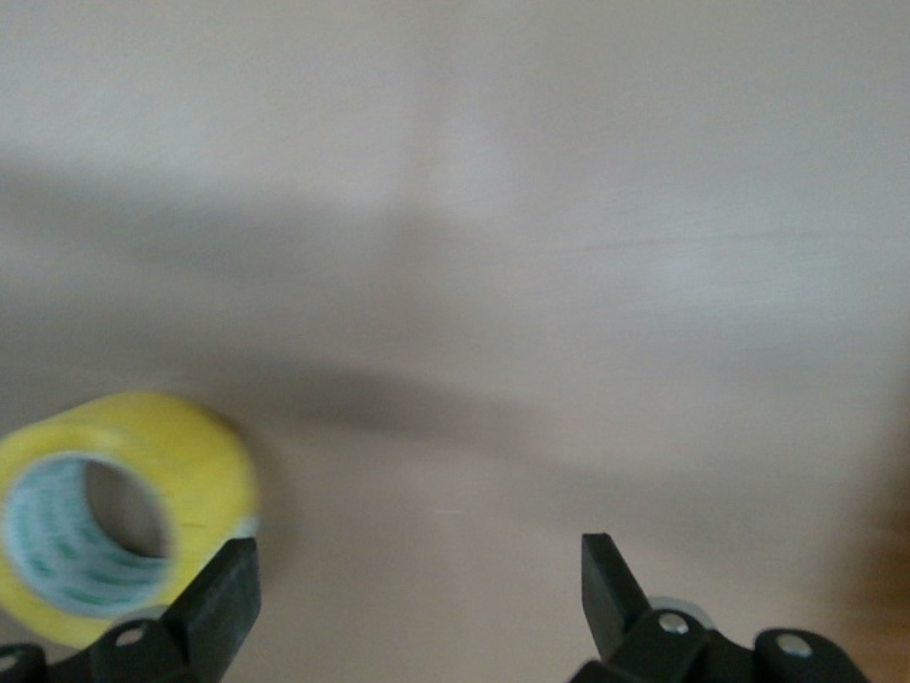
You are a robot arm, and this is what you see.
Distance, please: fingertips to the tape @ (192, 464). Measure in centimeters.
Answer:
Distance is 13.3 cm.
